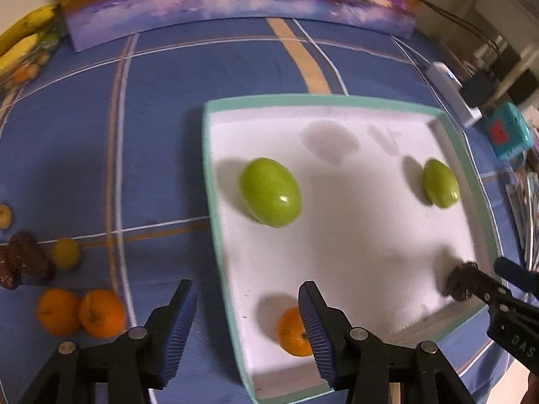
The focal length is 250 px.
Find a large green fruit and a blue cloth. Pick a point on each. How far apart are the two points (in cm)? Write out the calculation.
Large green fruit: pixel (269, 188), depth ≈ 16.1 cm
Blue cloth: pixel (91, 153), depth ≈ 20.0 cm
Gap in the image plane ≈ 16.9 cm
Depth gap = 20.0 - 16.1 = 3.9 cm
Total distance = √(gap in the image plane² + depth gap²) = √(16.9² + 3.9²) = 17.3 cm
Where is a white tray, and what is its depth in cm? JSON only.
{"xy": [379, 252], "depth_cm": 19.1}
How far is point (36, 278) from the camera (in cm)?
15.4
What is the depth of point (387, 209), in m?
0.20
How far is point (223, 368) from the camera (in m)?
0.16
